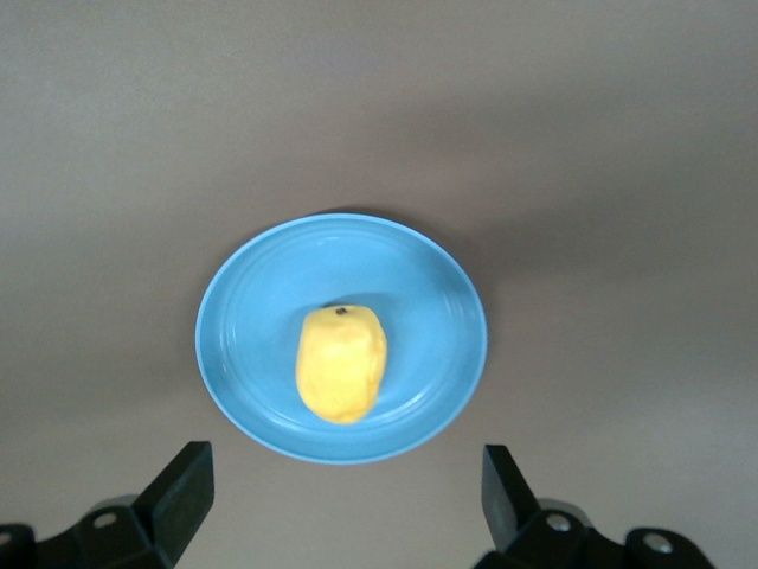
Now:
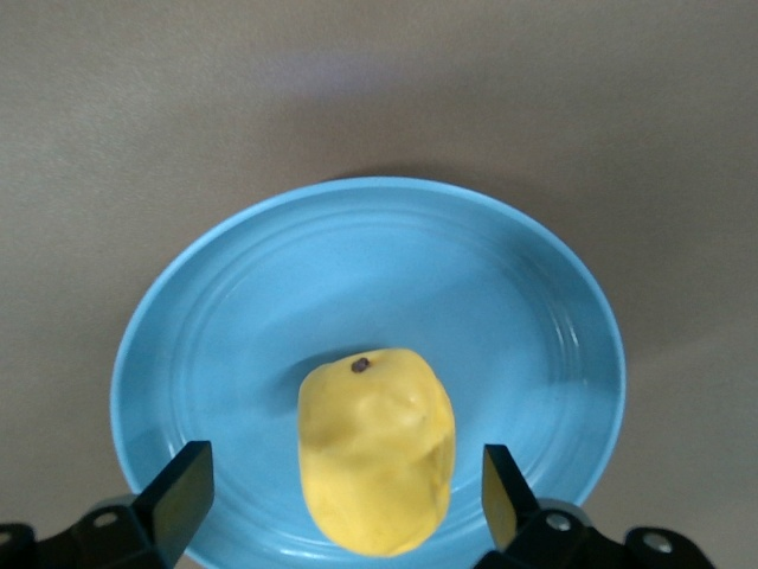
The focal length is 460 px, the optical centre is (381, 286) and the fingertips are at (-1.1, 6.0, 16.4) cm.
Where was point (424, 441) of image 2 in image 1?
[368, 357]
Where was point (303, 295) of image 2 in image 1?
[313, 269]
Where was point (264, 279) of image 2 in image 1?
[290, 258]
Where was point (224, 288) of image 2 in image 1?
[267, 260]
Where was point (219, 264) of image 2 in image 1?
[266, 247]
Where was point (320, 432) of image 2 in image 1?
[313, 342]
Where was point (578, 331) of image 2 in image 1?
[464, 308]
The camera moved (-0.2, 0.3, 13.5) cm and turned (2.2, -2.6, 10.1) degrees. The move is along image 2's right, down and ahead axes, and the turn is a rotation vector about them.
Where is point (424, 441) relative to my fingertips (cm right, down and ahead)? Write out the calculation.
Match in image 1: (368, 357)
Lens distortion: small
Corrected for the turn = (368, 357) rotated by (-2.2, 2.6, -10.1) degrees = (403, 374)
Parallax in y = 374 - 441 = -67 px
Pixels from centre = 374 - 286 = 88 px
Depth = (focal length * move down - pixels from centre * move ahead) / parallax = (460 * 0.3 - 88 * 13.5) / (-67) = (138 - 1188) / (-67) = -1050 / (-67) = 15.7 cm
Right of the camera = (x - centre x) * depth / focal length = (424 - 381) * 15.7 / 460 = 1.5 cm
Down from the camera = (y - centre y) * depth / focal length = (441 - 286) * 15.7 / 460 = 5.3 cm
Offset = (right, down, depth) - fingertips = (1.5, 5.3, 15.7) - (-1.1, 6.0, 16.4) = (2.6, -0.7, -0.7) cm
Between the fingers? maybe
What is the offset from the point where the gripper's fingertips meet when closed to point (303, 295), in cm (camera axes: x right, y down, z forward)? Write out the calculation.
Match in image 1: (313, 269)
Lens distortion: small, but the shift is too small to rely on once the turn is undone
Estimated depth ~ 18.0 cm
Right of the camera = (x - centre x) * depth / focal length = (303 - 381) * 18.0 / 460 = -3.1 cm
Down from the camera = (y - centre y) * depth / focal length = (295 - 286) * 18.0 / 460 = 0.4 cm
Offset = (right, down, depth) - fingertips = (-3.1, 0.4, 18.0) - (-1.1, 6.0, 16.4) = (-2.0, -5.6, 1.6) cm
Between the fingers? no
